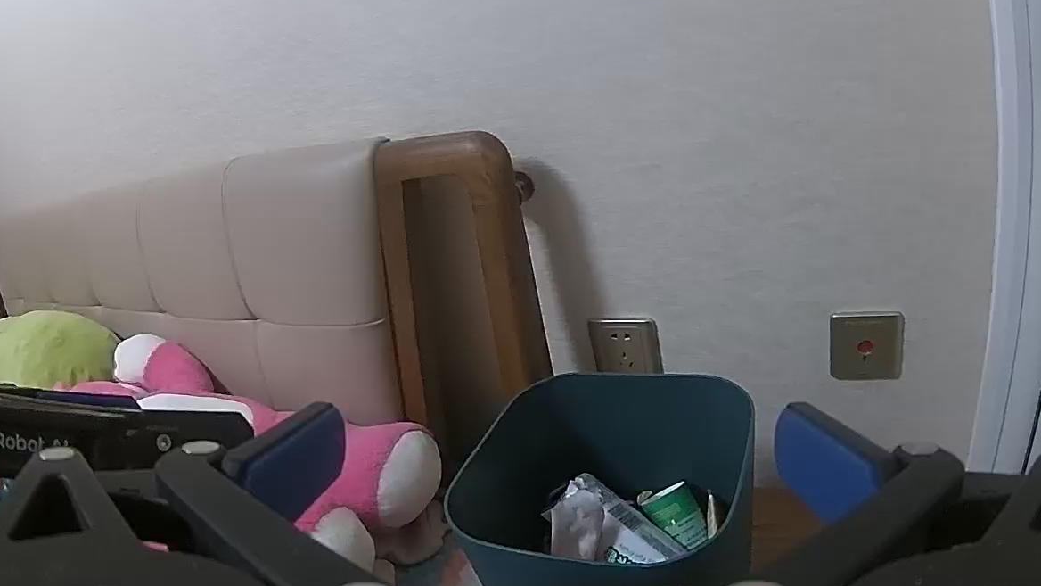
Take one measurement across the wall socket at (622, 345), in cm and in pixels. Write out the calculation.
Real span: about 8.0 cm
Opposite edges: (592, 345), (659, 345)
Apparent span = 659 - 592 = 67 px
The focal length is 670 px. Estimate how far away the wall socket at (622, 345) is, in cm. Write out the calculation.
Depth = focal length * real span / apparent span = 670 * 8.0 / 67 = 80.0 cm
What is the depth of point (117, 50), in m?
0.919
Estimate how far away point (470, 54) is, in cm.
69.0
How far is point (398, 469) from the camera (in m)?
0.714
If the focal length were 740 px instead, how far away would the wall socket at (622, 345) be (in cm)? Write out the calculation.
Depth = focal length * real span / apparent span = 740 * 8.0 / 67 = 88.4 cm
